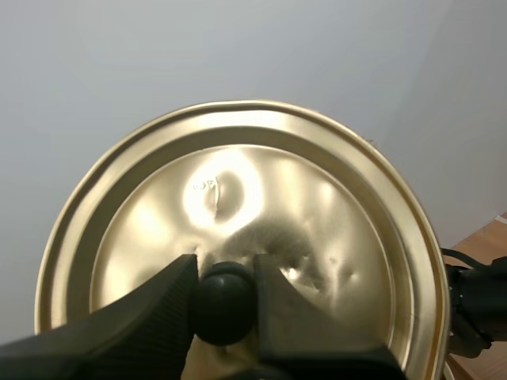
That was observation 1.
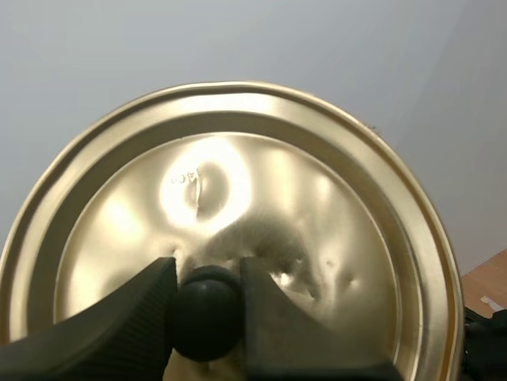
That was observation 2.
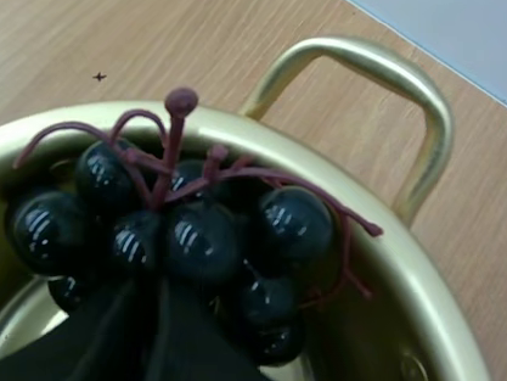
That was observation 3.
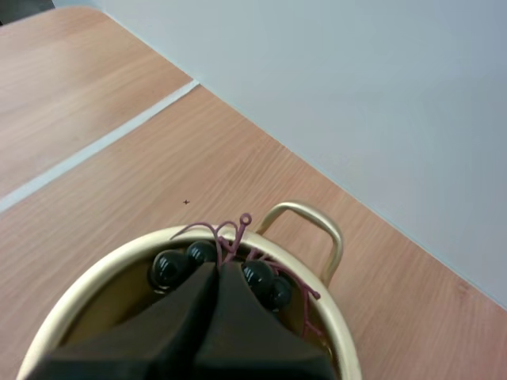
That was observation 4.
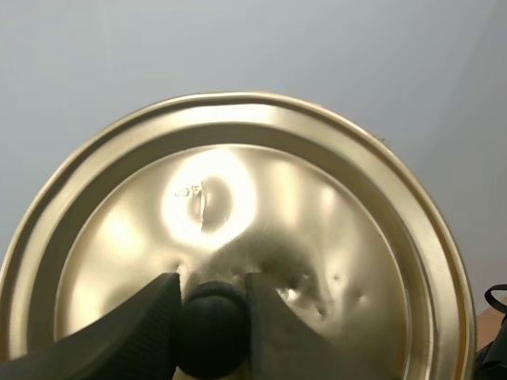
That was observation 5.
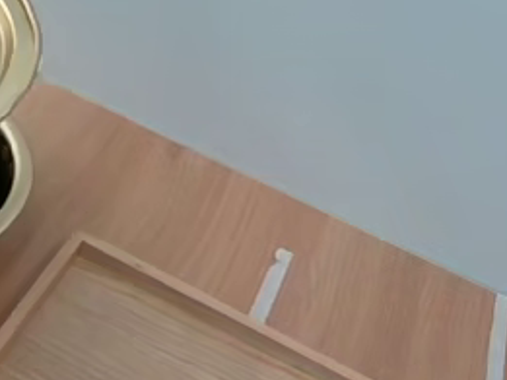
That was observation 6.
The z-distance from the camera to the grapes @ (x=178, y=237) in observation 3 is four inches.
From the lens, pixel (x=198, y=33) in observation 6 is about twenty-one inches away.
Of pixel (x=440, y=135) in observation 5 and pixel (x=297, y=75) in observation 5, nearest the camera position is pixel (x=297, y=75) in observation 5.
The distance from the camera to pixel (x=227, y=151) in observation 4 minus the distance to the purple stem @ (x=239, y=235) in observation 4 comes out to five inches.
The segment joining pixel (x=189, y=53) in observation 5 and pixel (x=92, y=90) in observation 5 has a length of five inches.
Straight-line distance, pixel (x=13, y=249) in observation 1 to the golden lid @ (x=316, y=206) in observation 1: nineteen inches.
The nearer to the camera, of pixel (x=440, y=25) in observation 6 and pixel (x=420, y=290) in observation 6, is pixel (x=440, y=25) in observation 6.
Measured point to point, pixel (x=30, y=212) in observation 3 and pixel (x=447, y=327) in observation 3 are four inches apart.
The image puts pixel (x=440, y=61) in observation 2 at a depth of twenty inches.
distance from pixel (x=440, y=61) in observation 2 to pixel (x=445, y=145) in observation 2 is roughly five inches
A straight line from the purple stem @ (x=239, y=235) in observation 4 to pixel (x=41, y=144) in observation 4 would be nine inches long.
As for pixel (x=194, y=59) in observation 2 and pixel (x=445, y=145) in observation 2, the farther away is pixel (x=445, y=145) in observation 2.
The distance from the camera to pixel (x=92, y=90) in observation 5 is sixteen inches.
